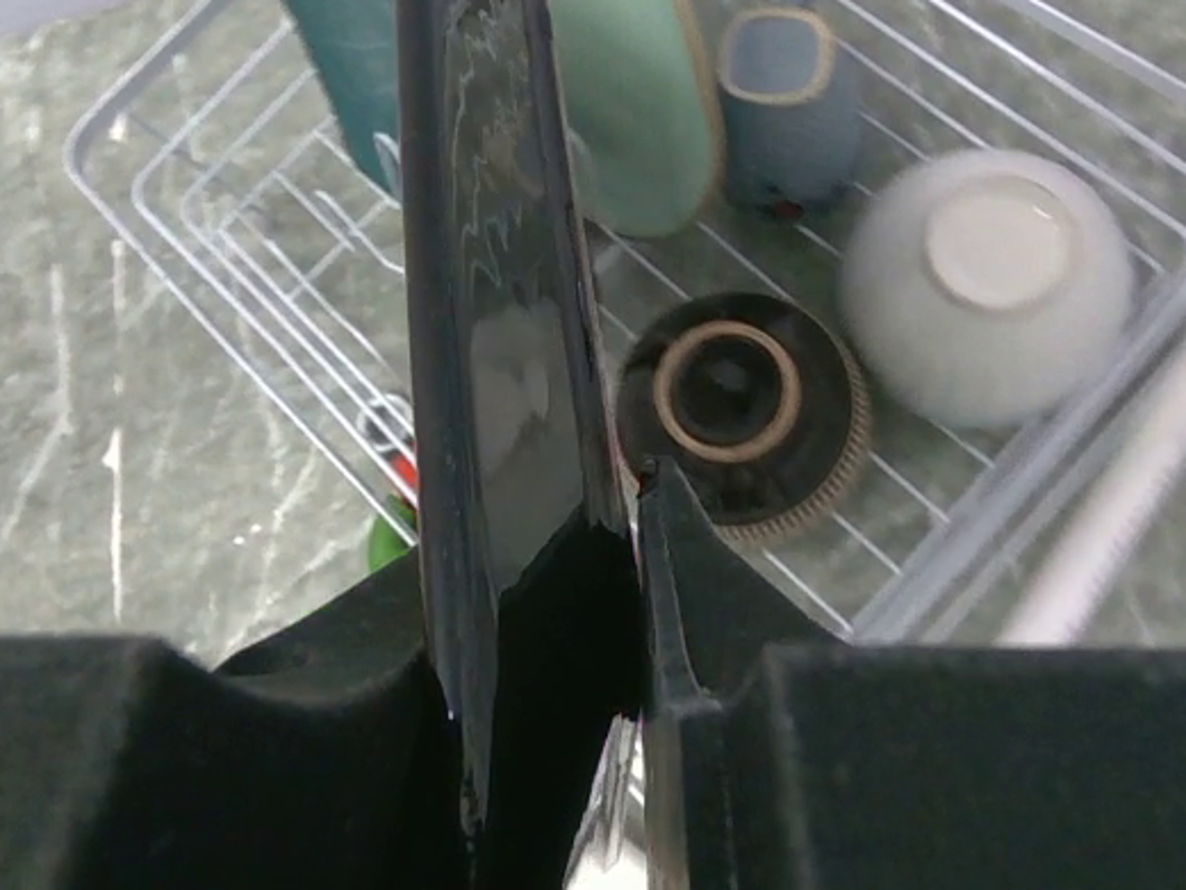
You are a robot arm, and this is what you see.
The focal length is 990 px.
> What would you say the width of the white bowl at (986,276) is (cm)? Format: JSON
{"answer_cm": 10.7}
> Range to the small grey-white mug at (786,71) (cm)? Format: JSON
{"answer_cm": 37.6}
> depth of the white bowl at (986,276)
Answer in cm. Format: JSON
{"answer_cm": 36.1}
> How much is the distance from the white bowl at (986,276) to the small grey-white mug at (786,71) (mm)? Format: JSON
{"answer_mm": 107}
